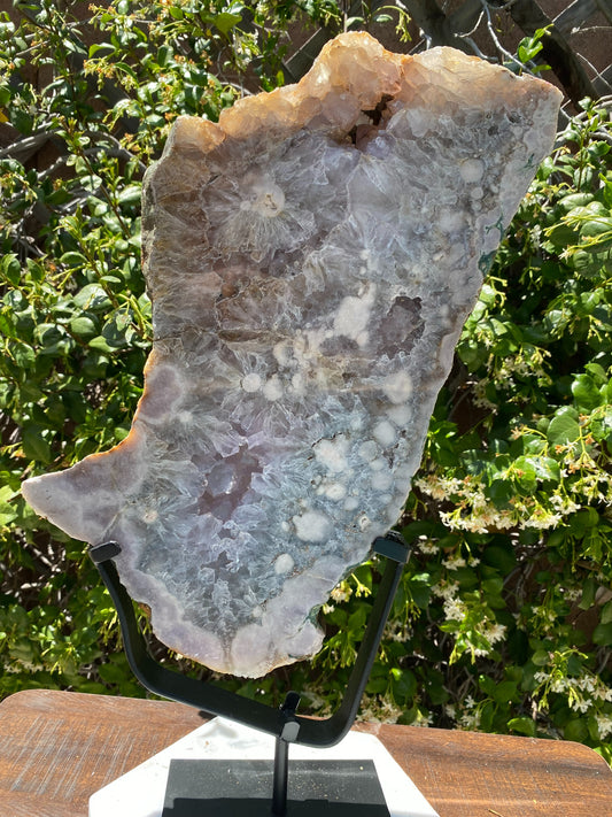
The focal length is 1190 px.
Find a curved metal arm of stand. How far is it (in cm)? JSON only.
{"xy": [243, 704], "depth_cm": 68.9}
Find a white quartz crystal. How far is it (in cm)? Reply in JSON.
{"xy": [299, 337], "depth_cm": 62.8}
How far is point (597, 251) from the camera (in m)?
0.783
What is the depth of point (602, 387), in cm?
79.6
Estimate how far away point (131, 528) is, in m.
0.645
